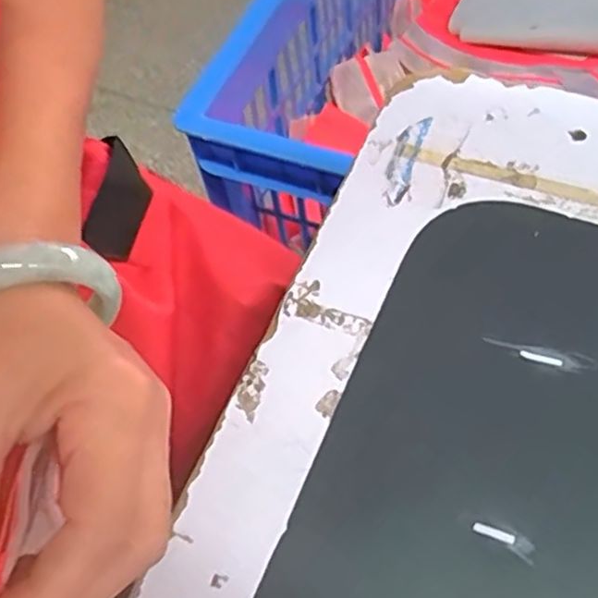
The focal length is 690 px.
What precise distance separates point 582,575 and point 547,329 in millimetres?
101

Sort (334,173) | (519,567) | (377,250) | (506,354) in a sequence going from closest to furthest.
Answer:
(519,567)
(506,354)
(377,250)
(334,173)

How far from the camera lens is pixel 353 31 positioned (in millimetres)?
938

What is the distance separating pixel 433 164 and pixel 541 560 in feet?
0.650

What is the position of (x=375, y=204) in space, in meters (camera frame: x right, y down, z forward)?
(0.041, -0.050, 0.359)

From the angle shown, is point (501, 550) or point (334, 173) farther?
point (334, 173)

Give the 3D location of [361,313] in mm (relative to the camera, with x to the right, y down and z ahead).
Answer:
(30, 6, 330)

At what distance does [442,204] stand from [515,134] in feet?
0.220

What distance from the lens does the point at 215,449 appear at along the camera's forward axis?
0.303 metres

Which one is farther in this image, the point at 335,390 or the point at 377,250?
the point at 377,250

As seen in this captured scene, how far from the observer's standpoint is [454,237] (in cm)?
34.2

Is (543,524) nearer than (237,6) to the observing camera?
Yes

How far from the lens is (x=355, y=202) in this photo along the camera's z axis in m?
0.360

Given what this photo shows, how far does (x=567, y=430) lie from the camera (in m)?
0.294

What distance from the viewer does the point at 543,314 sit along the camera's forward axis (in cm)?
31.8

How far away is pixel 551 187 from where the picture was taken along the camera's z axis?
1.156 ft

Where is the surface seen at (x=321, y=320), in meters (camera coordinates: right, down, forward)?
(0.011, 0.009, 0.330)

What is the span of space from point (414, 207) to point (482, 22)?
920mm

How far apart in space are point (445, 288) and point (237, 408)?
0.361ft

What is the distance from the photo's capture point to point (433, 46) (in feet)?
3.564

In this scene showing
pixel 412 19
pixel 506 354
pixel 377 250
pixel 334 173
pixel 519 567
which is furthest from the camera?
pixel 412 19

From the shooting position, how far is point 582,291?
0.320 m

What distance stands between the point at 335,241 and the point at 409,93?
11.1 cm
